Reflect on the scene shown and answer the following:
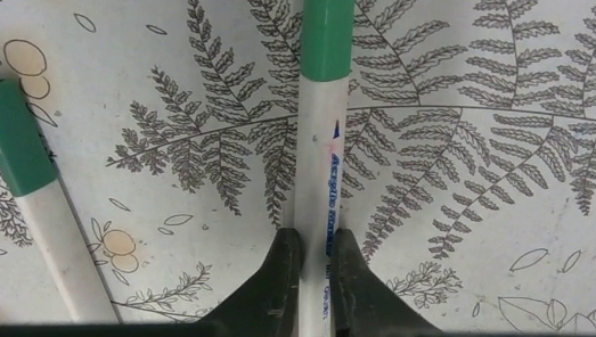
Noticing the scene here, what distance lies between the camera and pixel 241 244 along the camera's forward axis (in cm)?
15.5

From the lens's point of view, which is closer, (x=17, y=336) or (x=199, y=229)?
(x=17, y=336)

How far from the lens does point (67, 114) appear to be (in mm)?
140

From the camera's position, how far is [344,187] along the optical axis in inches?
5.66

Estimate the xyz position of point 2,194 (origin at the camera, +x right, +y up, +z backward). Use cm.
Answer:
(-9.0, -0.8, -15.3)

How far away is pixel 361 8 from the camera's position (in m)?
0.12

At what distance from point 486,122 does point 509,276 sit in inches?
2.11

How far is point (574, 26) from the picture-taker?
12.1 cm

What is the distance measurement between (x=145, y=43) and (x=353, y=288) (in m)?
0.08

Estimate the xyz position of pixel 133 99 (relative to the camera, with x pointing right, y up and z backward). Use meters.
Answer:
(-0.045, 0.019, -0.137)

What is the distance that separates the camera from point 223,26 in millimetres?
127

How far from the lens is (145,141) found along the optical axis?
14.2cm

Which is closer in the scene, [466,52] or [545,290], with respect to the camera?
[466,52]

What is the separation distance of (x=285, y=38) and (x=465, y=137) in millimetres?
56

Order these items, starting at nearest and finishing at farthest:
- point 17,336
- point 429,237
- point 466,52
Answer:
point 17,336 → point 466,52 → point 429,237

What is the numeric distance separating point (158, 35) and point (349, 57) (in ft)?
0.16

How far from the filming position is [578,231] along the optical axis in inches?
5.69

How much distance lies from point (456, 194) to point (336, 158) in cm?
3.9

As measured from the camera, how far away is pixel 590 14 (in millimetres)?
119

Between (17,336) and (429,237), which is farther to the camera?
(429,237)

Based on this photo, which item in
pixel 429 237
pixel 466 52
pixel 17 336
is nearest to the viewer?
pixel 17 336

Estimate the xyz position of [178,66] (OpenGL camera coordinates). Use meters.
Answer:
(-0.031, 0.027, -0.132)

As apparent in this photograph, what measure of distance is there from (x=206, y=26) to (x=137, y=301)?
3.75 inches
